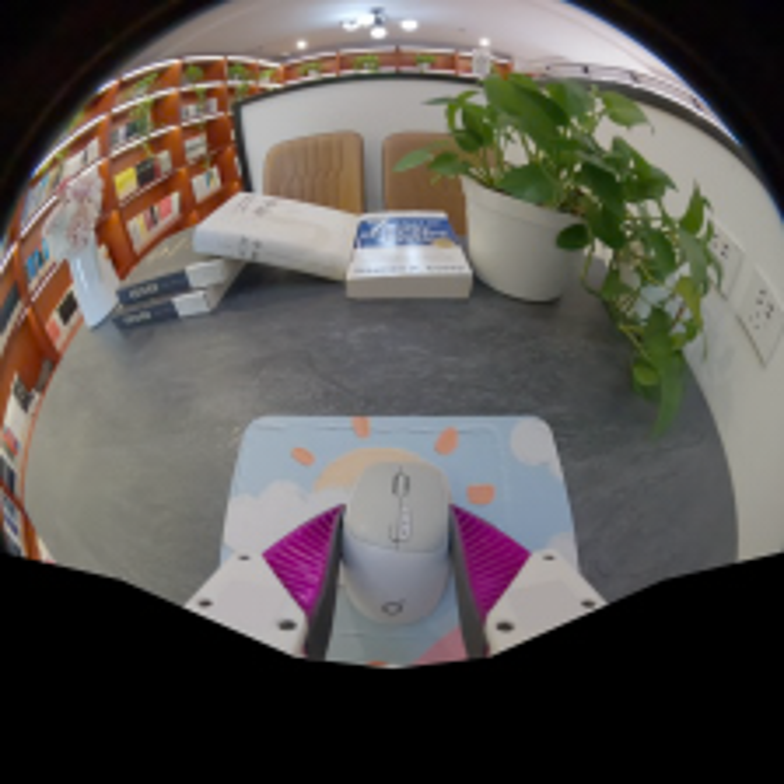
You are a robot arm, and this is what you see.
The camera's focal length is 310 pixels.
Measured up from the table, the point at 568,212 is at 12.8 centimetres.
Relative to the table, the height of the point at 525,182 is 16.1 centimetres.
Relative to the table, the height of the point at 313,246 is 4.9 centimetres.
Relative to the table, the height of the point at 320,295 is 0.0 centimetres.
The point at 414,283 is 2.0 centimetres above the table.
